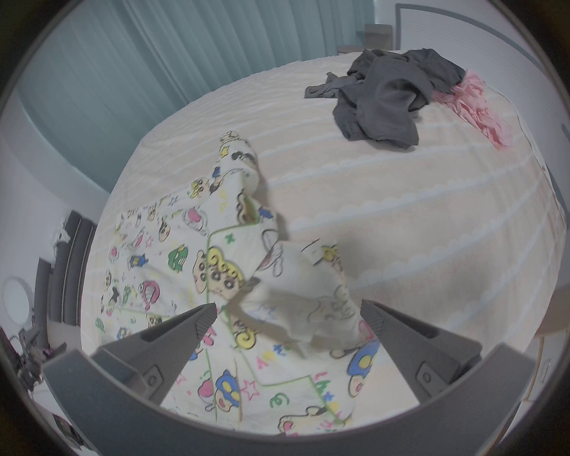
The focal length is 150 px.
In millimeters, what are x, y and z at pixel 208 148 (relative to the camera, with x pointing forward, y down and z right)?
(327, -194, -187)

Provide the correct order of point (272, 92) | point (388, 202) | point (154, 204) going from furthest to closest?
point (272, 92) > point (154, 204) > point (388, 202)

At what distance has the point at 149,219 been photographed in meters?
0.269

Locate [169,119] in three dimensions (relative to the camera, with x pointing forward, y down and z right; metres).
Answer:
(0.701, -0.691, -0.728)

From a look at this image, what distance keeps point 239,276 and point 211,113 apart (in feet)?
2.036

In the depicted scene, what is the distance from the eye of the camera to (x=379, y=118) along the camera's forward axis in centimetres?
16.4

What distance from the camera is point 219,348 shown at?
139mm

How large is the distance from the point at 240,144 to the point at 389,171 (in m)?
0.240

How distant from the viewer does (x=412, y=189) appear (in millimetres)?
163

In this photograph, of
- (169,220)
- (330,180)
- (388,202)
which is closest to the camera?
(388,202)

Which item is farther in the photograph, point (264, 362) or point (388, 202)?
point (388, 202)

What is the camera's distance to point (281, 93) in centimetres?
38.6

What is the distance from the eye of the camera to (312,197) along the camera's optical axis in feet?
0.638

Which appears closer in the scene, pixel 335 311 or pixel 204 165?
pixel 335 311

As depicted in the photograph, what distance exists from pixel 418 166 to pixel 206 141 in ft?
1.527

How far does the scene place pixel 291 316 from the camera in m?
0.143

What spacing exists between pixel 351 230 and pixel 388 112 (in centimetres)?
17.4

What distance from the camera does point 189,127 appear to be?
462 millimetres

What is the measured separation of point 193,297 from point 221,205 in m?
0.127

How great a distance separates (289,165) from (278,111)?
22.0cm

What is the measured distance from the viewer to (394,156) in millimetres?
191

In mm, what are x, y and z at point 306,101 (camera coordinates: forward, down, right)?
(324, -327, 56)

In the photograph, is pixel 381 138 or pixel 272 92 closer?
pixel 381 138
